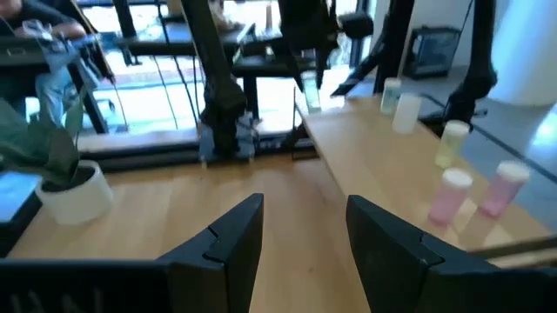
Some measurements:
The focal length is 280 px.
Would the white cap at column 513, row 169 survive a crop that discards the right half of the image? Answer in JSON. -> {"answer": "no"}
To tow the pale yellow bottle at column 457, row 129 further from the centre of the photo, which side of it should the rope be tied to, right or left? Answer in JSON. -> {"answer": "right"}
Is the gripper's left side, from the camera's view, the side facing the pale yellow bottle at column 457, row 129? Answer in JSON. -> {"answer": "no"}
